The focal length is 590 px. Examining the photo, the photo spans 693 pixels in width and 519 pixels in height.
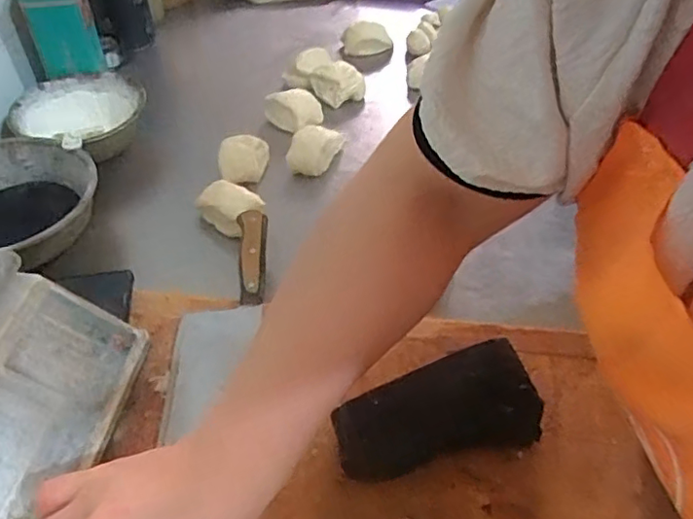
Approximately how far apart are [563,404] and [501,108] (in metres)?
0.297

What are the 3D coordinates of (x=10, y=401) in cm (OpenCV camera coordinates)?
(-23.5, 10.0, 41.1)

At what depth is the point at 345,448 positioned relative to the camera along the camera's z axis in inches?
16.90

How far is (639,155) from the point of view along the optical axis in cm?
27.7

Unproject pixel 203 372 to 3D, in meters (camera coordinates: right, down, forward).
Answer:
(-0.124, 0.099, 0.513)

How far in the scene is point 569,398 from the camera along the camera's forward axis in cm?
49.2

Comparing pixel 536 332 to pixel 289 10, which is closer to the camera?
pixel 536 332

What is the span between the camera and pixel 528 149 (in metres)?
0.288

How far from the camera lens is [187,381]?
1.670 feet

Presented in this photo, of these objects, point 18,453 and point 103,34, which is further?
point 103,34

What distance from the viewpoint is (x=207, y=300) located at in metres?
0.582

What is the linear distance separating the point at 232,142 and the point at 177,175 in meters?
0.106

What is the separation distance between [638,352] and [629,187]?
82 mm

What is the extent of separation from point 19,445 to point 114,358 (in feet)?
0.321

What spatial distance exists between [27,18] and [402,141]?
1.979 ft

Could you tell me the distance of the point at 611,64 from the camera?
0.248 meters

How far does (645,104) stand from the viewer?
26.1 cm

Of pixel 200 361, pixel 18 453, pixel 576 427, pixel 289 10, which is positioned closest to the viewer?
pixel 18 453

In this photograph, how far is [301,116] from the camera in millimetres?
807

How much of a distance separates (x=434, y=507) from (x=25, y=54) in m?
0.757

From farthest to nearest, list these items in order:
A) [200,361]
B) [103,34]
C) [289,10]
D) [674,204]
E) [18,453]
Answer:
[289,10] > [103,34] > [200,361] > [18,453] > [674,204]

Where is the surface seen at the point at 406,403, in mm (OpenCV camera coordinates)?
(45, 109, 443)

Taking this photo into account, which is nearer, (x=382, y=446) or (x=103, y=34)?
(x=382, y=446)
